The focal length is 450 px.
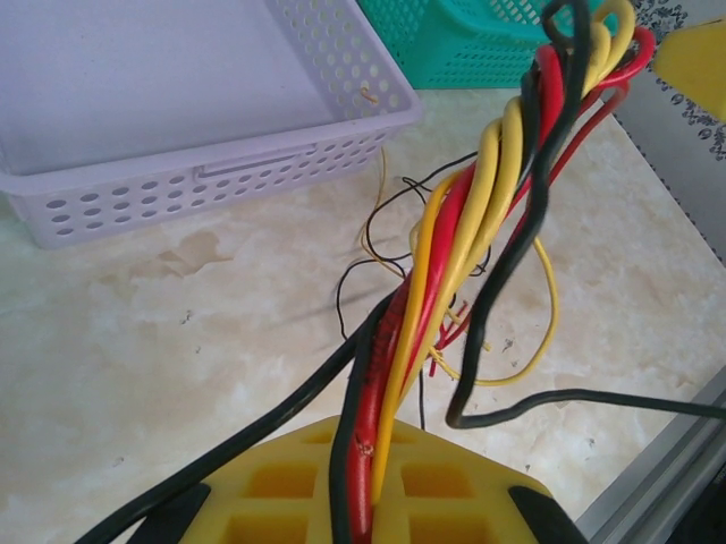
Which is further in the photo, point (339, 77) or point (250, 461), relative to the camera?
point (339, 77)

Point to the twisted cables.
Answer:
[477, 215]

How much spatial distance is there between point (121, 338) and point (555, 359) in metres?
0.33

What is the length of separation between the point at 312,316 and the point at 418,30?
0.27 meters

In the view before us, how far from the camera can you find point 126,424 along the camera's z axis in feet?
0.77

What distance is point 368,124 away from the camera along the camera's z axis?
0.935ft

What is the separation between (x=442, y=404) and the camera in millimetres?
314

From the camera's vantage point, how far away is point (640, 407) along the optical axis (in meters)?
0.38

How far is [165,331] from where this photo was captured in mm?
263

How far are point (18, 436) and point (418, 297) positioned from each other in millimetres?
245

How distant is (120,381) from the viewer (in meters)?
0.24

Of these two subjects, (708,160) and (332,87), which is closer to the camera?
(332,87)

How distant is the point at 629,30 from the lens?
82 mm

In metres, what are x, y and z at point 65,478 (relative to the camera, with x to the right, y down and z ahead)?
(-0.142, 0.099, 0.216)

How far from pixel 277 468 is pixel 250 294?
230mm

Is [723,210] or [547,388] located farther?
[723,210]

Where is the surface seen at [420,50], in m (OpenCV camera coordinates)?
(0.059, -0.205, 0.403)

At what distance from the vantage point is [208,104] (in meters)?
0.34
